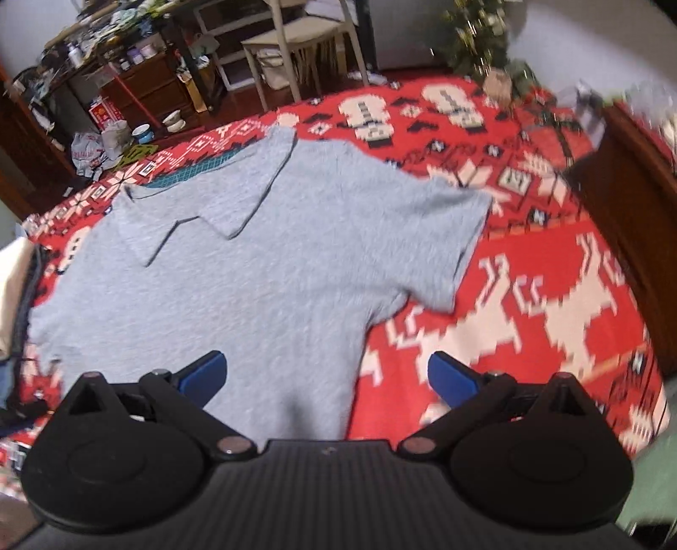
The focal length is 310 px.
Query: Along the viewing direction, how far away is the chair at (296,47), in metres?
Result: The camera is 0.903 metres from the chair at (296,47).
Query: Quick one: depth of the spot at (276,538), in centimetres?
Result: The camera is 3.3 centimetres from the spot at (276,538).
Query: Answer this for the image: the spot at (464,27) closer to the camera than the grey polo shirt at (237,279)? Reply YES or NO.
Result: NO.
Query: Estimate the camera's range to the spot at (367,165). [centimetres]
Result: Roughly 31.9 centimetres from the viewpoint.
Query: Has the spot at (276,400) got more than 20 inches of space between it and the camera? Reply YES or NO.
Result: NO.
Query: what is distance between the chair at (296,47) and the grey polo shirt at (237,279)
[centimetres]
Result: It's about 103.7 centimetres.
